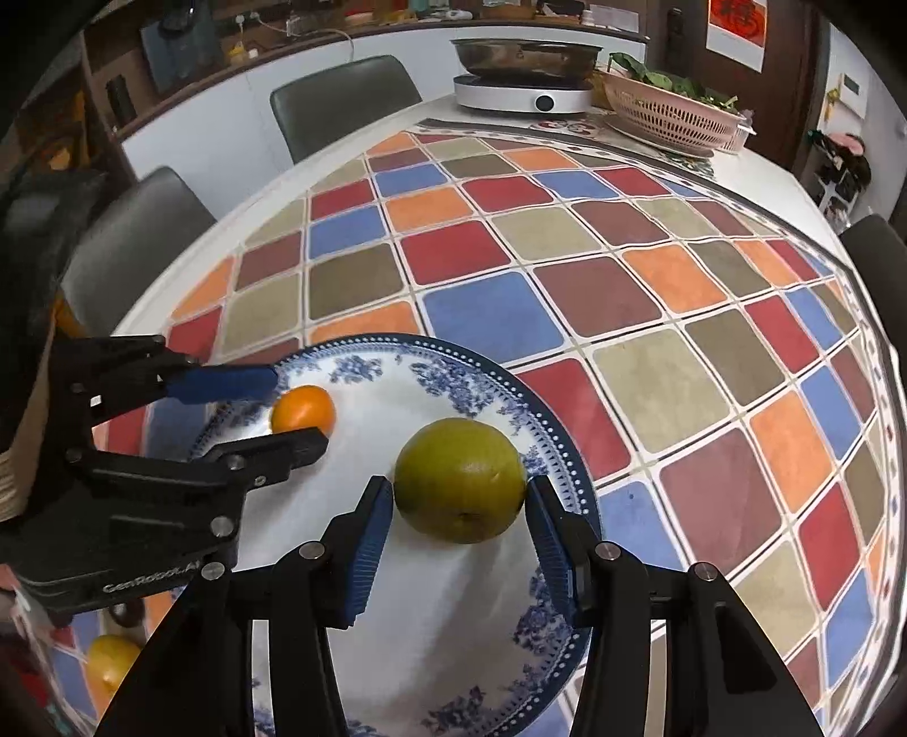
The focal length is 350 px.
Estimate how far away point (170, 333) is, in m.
0.236
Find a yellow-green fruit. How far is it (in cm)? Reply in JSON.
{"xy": [458, 474], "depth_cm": 10.7}
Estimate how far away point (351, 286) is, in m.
0.233
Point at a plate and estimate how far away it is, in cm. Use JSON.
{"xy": [461, 643], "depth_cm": 11.4}
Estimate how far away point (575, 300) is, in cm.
20.8
